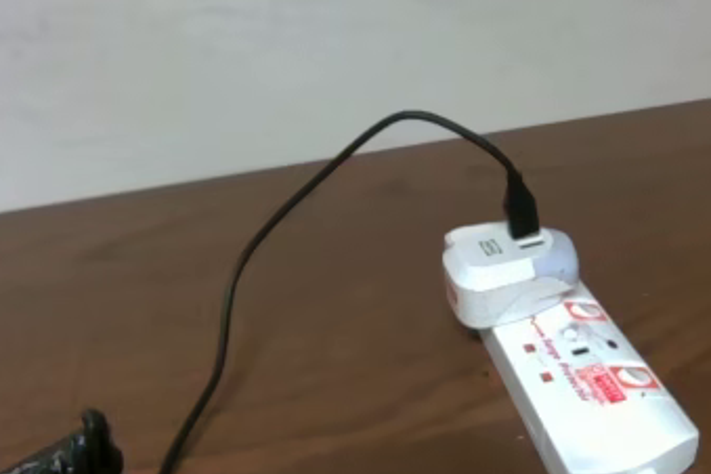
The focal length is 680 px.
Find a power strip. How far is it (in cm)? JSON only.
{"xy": [611, 428], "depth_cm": 28.6}
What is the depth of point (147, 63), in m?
0.547
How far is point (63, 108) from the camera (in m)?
0.547
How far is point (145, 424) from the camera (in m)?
0.345
